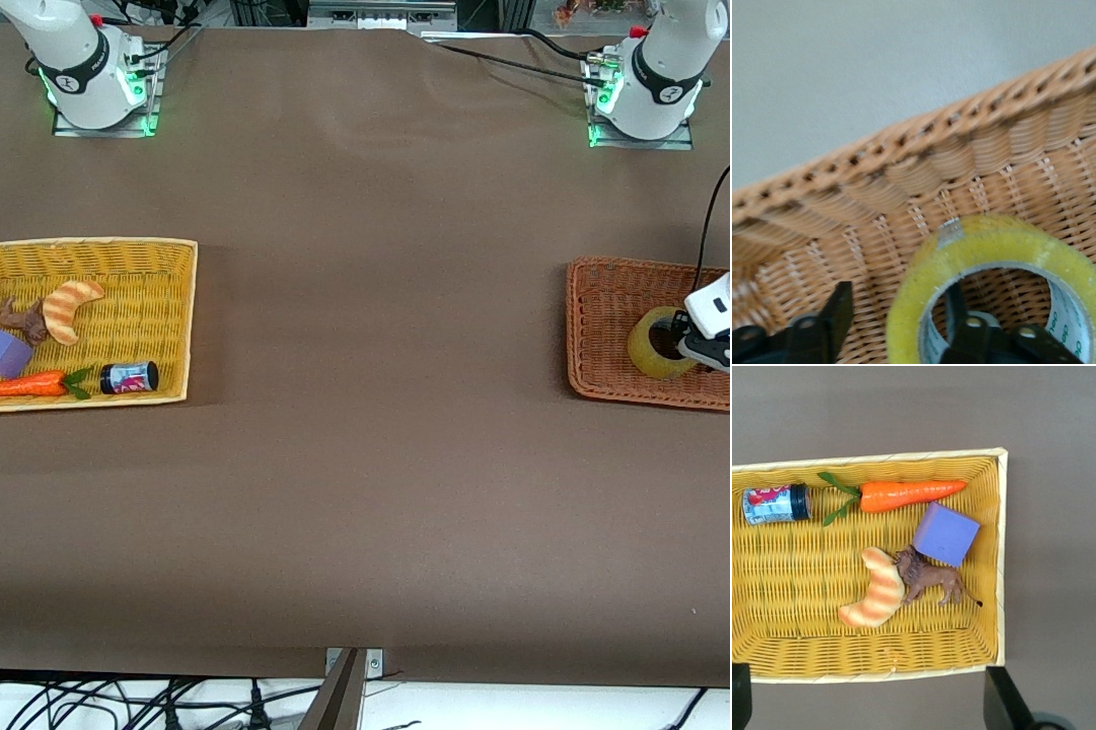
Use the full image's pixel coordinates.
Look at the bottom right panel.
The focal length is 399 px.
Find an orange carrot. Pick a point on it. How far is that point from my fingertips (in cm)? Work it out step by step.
Where the fingertips would meet: at (871, 674), depth ≈ 16.4 cm
Orange carrot: at (901, 495), depth ≈ 51.1 cm
Forward = object depth - fingertip depth = 51.1 - 16.4 = 34.7 cm
Right of the fingertips ≈ 1.5 cm
Down from the fingertips ≈ -10.5 cm
Total distance = √(forward² + right² + down²) = √(34.7² + 1.5² + (-10.5)²) = 36.3 cm
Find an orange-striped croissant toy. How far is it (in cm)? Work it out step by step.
Pixel: (873, 588)
Opposite edges: (862, 626), (890, 557)
Size in the image = √((890 - 862)² + (626 - 557)²) = 74 px
True size ≈ 10.5 cm
Depth = focal length · true size / size in the image = 399 · 10.5 / 74 = 56.6 cm
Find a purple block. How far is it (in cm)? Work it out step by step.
Pixel: (946, 536)
Opposite edges: (920, 523), (970, 547)
Size in the image = √((970 - 920)² + (547 - 523)²) = 55 px
True size ≈ 6.8 cm
Depth = focal length · true size / size in the image = 399 · 6.8 / 55 = 49.3 cm
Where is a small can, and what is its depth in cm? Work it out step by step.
Pixel: (774, 504)
Opposite edges: (742, 507), (808, 501)
Size in the image = √((808 - 742)² + (507 - 501)²) = 66 px
True size ≈ 8.2 cm
Depth = focal length · true size / size in the image = 399 · 8.2 / 66 = 49.6 cm
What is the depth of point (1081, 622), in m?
0.58
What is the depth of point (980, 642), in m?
0.55
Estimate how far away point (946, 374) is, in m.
0.52
